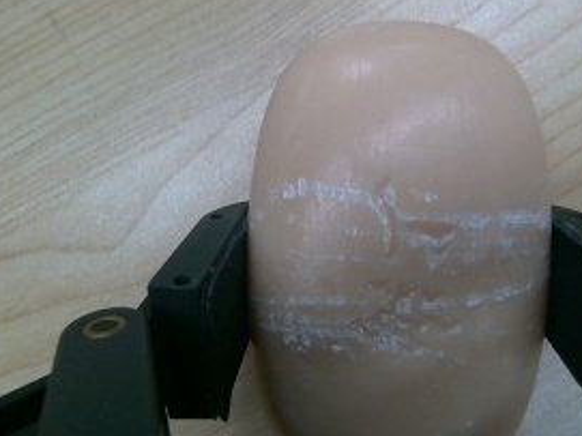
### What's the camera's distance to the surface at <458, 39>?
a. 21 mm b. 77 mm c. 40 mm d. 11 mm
b

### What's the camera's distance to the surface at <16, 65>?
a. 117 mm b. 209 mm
a

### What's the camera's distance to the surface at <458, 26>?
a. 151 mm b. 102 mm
b

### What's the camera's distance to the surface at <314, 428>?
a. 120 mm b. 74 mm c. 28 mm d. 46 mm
b

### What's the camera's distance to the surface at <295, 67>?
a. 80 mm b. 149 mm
a

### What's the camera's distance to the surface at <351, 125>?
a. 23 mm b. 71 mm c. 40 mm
b

